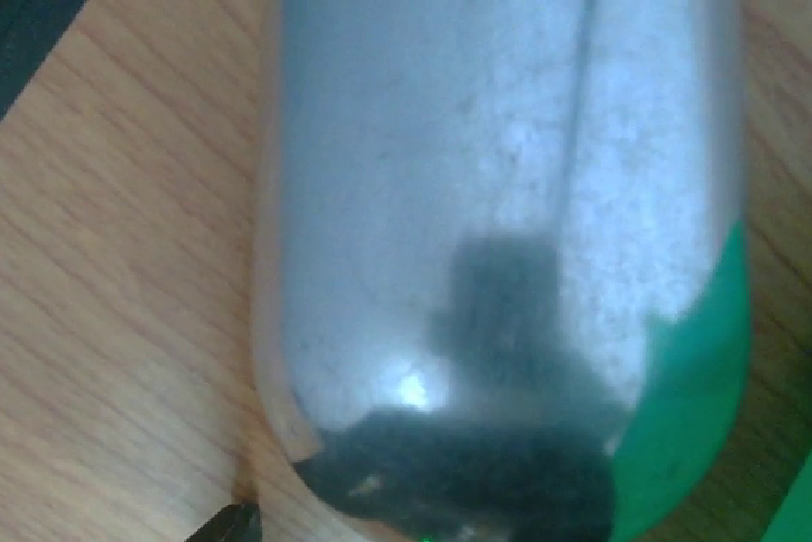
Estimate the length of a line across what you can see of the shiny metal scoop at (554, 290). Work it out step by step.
Physical span ≈ 5.9 cm
Edge pixels: (256, 290), (746, 290)
Span in pixels = 746 - 256 = 490 px
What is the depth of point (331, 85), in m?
0.060
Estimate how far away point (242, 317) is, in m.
0.085
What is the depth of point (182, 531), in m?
0.096
